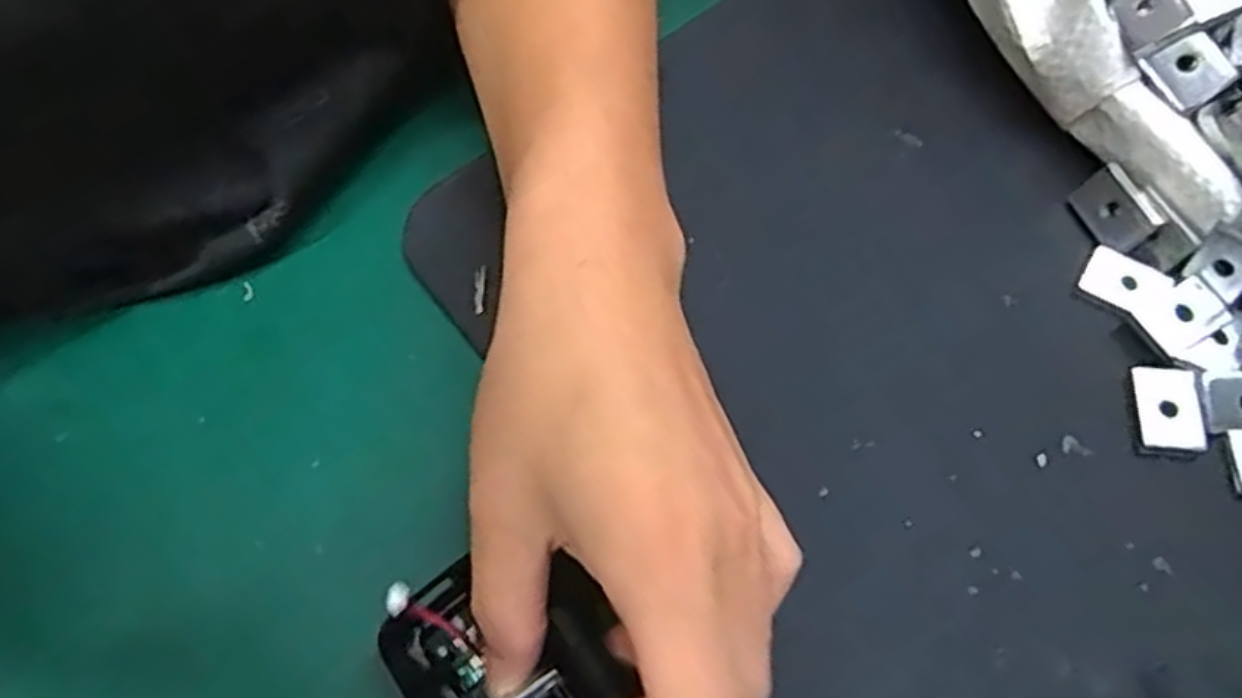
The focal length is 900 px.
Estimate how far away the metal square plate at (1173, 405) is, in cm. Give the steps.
Edge pixels: (1169, 368), (1169, 452)
Physical size ~ 2.7 cm
Size in pixels = 452 - 368 = 84 px
Distance = focal length * physical size / size in pixels = 900 * 2.7 / 84 = 28.9 cm
